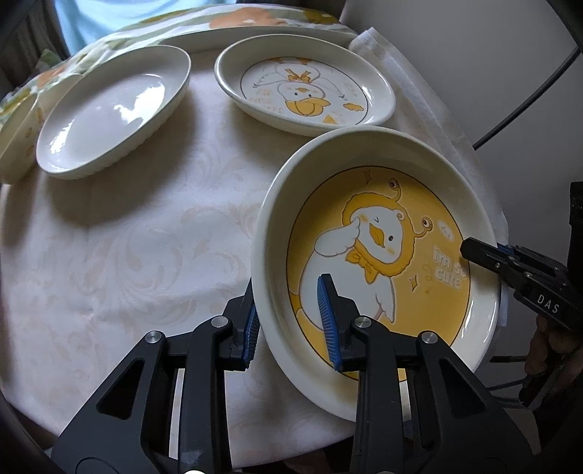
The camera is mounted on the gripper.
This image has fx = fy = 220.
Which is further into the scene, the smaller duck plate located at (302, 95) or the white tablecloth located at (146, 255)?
The smaller duck plate

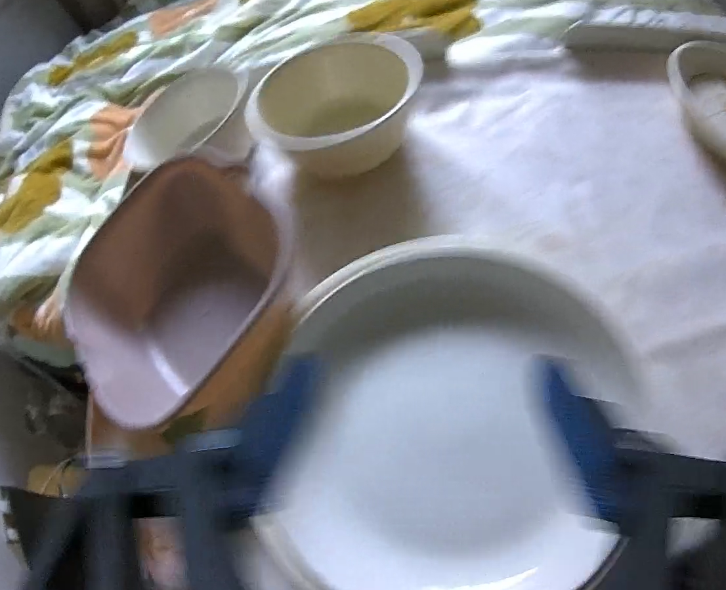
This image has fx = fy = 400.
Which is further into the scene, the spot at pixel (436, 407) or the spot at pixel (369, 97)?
The spot at pixel (369, 97)

